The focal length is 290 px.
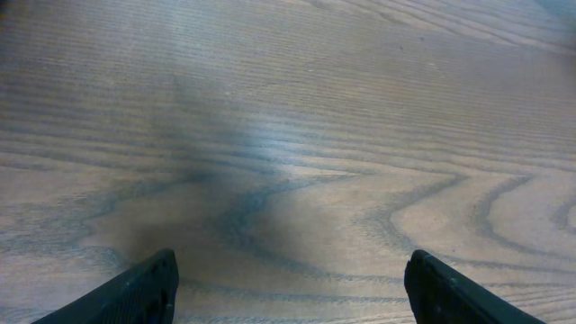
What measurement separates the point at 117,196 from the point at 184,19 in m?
0.153

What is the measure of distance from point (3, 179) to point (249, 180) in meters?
0.137

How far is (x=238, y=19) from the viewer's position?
0.836 ft

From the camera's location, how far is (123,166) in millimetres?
181

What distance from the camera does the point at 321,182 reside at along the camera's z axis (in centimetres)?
21.7

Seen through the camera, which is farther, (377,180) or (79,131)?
(377,180)

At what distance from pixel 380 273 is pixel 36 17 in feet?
0.978

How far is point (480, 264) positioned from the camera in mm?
229

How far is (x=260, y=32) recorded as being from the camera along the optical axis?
10.08 inches

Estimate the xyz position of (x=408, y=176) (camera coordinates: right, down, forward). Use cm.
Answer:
(9.8, 1.2, 24.2)

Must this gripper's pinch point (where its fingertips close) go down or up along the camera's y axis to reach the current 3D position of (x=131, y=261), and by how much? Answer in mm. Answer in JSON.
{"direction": "down", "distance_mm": 22}

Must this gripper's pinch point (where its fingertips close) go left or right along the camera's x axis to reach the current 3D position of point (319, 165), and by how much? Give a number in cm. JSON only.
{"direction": "right", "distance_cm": 2.3}

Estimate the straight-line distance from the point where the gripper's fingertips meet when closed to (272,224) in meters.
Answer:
0.100

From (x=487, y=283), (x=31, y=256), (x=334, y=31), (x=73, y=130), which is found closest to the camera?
(x=31, y=256)

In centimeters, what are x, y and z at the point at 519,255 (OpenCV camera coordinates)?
(19.4, 7.8, 24.4)

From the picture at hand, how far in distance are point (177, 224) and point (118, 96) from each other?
0.097m

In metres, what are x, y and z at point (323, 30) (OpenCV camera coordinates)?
(0.032, -0.128, 0.280)

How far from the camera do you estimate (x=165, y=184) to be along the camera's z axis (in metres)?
0.184

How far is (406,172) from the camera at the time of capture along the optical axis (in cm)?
24.3

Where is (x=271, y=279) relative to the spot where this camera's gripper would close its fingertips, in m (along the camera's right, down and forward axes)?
(-0.011, 0.039, 0.085)

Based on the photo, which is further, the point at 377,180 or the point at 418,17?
the point at 418,17

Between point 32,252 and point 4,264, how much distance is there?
0.037 feet

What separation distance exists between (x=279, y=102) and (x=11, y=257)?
186 millimetres

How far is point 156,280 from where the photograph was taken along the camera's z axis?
0.280 feet

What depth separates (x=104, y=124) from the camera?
0.613 feet

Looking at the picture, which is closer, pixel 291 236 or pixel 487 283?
pixel 291 236

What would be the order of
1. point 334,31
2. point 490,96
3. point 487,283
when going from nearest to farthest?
point 487,283, point 334,31, point 490,96
